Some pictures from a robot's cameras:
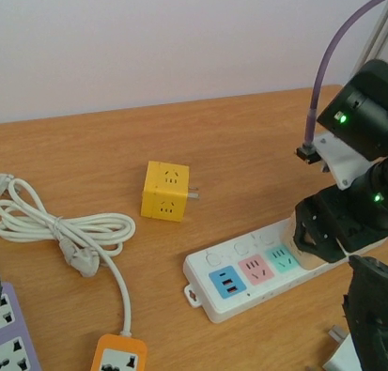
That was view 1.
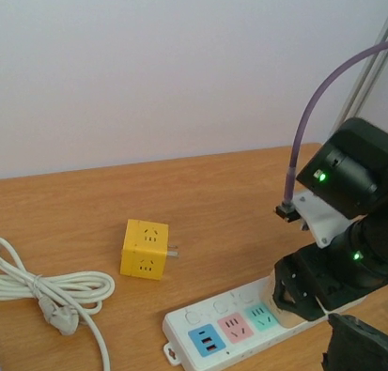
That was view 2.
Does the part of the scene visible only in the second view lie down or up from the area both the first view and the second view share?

up

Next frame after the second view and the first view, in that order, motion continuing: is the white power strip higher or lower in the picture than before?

higher

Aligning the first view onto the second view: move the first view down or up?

down

